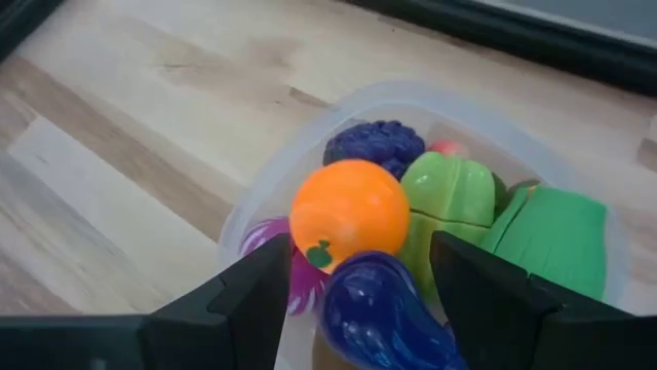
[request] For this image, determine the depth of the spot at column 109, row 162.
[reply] The spot at column 109, row 162 sits about 27.7 cm away.
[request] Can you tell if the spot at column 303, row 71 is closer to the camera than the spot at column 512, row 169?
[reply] No
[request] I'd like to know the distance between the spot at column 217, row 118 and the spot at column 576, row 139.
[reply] 25.9 cm or so.
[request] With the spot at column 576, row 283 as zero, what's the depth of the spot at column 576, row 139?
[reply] About 8.4 cm further away.
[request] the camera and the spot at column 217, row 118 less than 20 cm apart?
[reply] No
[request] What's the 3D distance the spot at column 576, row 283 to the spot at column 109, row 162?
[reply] 32.2 cm or so.
